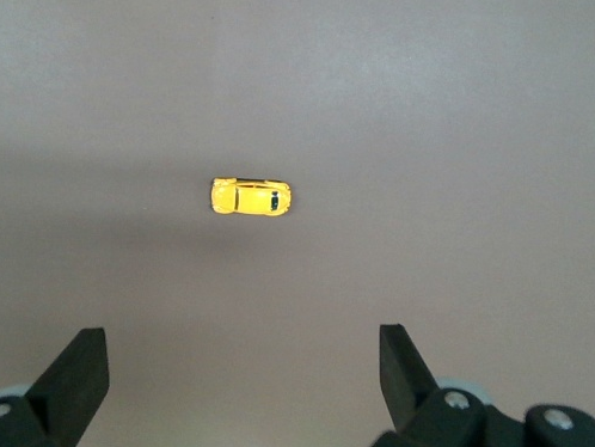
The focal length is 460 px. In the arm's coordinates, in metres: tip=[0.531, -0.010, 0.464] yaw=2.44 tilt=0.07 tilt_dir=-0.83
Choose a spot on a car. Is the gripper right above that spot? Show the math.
Car: pixel (233, 195)
Spot straight below the gripper: (287, 171)
Error right in the picture ≈ -0.067 m
Error up in the picture ≈ -0.026 m
Picture right, in the arm's axes = (cos(yaw), sin(yaw)) = (cos(2.44), sin(2.44)) = (-0.764, 0.645)
Picture up, in the arm's axes = (-sin(yaw), cos(yaw)) = (-0.645, -0.764)
Move = error right × picture right + error up × picture up = -0.067 × (-0.764, 0.645) + (-0.026) × (-0.645, -0.764) = (0.068, -0.023) m
Target = tip + move = (0.531, -0.010) + (0.068, -0.023) = (0.599, -0.033) m
Distance to move = √(0.068² + (-0.023)²) = 0.072 m
Lined up (within 0.02 m)? 0.072 ≥ 0.02, so no
